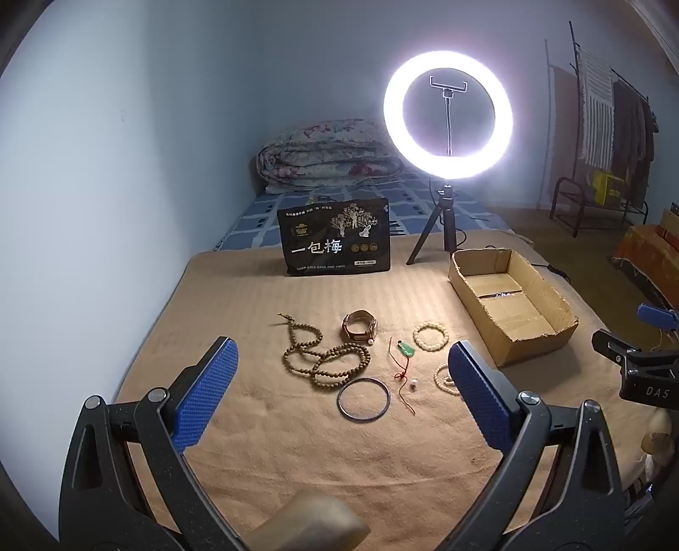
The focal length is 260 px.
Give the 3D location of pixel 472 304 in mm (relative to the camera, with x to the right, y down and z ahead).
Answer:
(229, 64, 408)

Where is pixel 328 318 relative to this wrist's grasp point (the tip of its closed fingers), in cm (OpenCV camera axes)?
(-2.1, 5.7, 33.7)

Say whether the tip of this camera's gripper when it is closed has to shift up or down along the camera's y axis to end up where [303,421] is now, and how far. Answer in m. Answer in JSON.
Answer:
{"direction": "down", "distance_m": 0.168}

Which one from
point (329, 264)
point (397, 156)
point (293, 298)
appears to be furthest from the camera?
point (397, 156)

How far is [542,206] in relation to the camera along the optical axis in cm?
180.3

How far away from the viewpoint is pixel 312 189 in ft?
4.03

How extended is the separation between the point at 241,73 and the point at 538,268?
1.42 metres

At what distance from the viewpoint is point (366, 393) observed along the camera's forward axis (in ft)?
1.08

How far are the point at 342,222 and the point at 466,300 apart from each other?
0.30 metres

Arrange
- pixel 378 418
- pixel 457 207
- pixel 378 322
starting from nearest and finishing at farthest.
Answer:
1. pixel 378 418
2. pixel 378 322
3. pixel 457 207

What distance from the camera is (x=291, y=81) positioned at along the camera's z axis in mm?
1330

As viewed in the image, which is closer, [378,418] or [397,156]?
[378,418]

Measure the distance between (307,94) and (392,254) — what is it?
4.377 feet

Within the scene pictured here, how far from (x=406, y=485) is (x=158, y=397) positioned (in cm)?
28.7

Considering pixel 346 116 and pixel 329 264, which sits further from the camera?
pixel 346 116

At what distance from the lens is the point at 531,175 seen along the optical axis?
167.4cm

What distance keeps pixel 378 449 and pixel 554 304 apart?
1.314ft

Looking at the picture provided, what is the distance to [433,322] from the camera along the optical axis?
435 mm

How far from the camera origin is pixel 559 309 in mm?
349

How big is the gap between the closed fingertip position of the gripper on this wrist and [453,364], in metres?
0.06

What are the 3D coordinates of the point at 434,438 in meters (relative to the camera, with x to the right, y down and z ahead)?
(0.118, 0.213, 0.259)

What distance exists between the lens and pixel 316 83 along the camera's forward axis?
1.35 metres

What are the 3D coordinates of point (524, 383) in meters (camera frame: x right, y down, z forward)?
(0.279, 0.176, 0.295)

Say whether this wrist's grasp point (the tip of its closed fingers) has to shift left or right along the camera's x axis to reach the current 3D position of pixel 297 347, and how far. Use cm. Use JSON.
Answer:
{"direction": "left", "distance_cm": 7.0}

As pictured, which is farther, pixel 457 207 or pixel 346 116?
pixel 346 116

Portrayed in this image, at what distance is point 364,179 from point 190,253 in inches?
35.01
